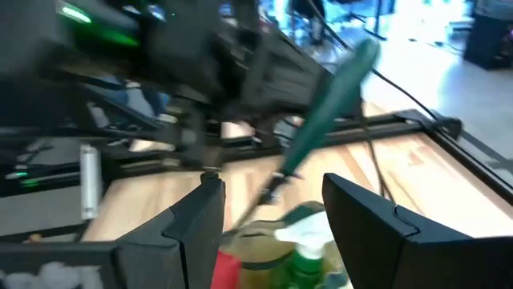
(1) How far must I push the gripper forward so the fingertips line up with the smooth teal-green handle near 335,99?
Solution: I'd say 4.7 centimeters.
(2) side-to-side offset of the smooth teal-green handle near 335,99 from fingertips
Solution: Maybe 3.3 centimeters right.
